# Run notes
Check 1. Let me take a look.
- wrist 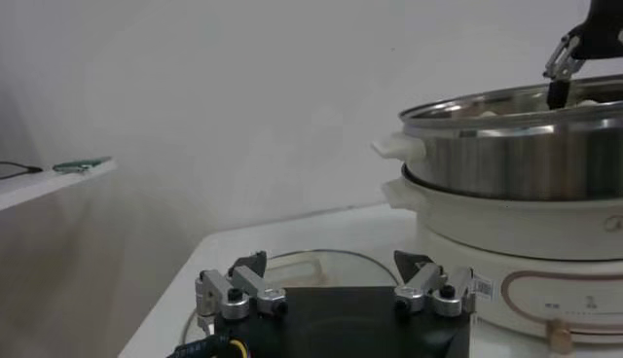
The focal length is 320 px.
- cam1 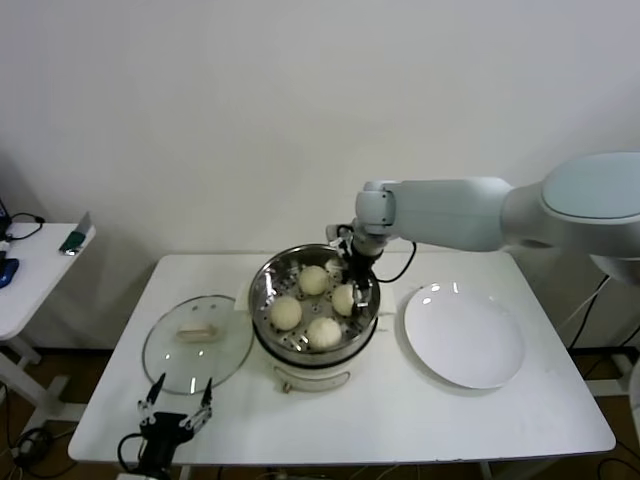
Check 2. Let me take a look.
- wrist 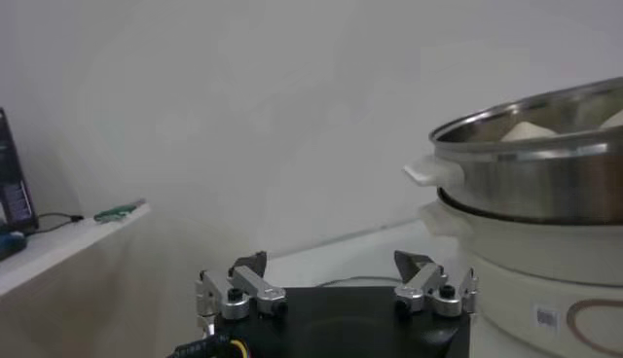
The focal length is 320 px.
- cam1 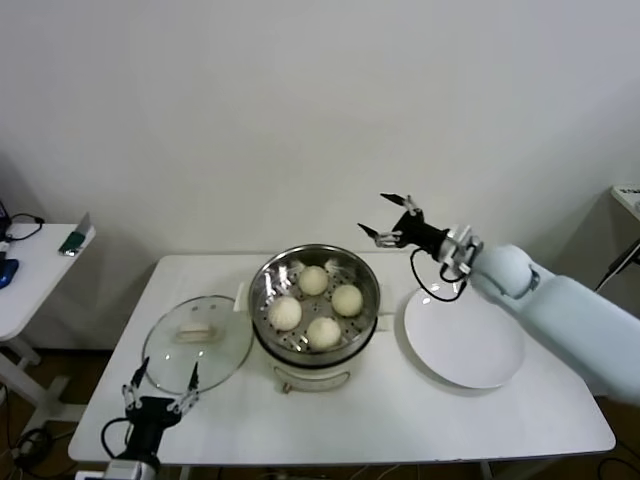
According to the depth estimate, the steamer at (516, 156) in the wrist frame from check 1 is 255 millimeters from the camera.
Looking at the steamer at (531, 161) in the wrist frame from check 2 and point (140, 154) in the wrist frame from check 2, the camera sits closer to the steamer at (531, 161) in the wrist frame from check 2.
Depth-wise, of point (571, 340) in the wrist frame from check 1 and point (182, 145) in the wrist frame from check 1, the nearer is point (571, 340) in the wrist frame from check 1.
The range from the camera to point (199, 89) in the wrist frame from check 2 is 660 millimeters.
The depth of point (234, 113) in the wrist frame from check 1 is 673 millimeters.
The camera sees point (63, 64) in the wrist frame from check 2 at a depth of 657 millimeters.
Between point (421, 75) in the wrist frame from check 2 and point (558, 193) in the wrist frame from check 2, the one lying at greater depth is point (421, 75) in the wrist frame from check 2.
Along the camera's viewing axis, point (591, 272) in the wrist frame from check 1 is 257 millimeters out.
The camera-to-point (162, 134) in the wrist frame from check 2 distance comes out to 683 millimeters.
